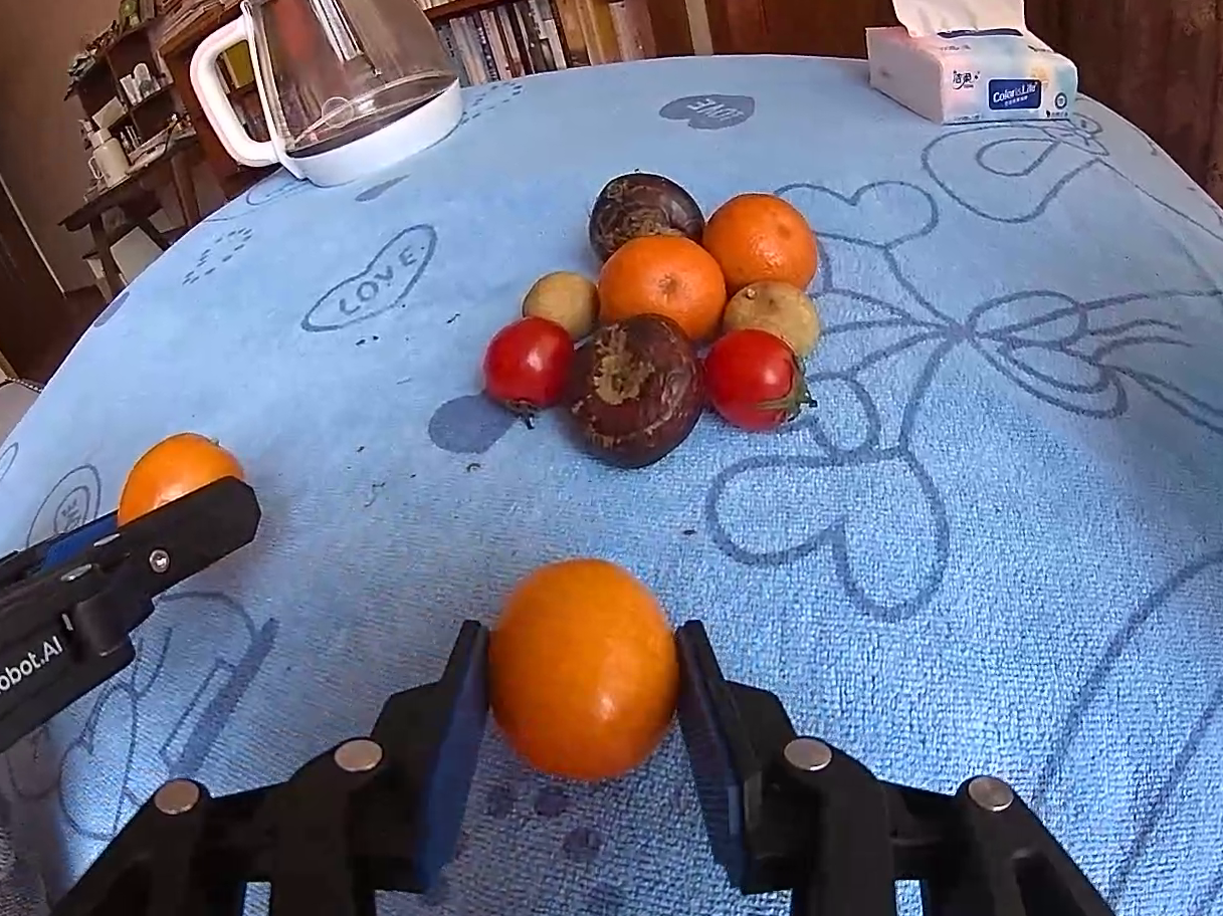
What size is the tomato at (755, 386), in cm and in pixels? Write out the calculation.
Real size ≈ 2.7 cm
Edge pixels: (737, 330), (770, 429)
Size in the image = sqrt((770 - 737)^2 + (429 - 330)^2) = 104 px
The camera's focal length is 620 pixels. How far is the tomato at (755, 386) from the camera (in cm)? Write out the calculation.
Distance from the camera = focal length * real size / size in the image = 620 * 2.7 / 104 = 16.1 cm
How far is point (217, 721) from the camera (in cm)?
14.0
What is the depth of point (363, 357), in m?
0.235
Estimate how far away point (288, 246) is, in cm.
33.2
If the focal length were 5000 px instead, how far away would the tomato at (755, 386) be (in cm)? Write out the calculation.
Distance from the camera = focal length * real size / size in the image = 5000 * 2.7 / 104 = 129.8 cm
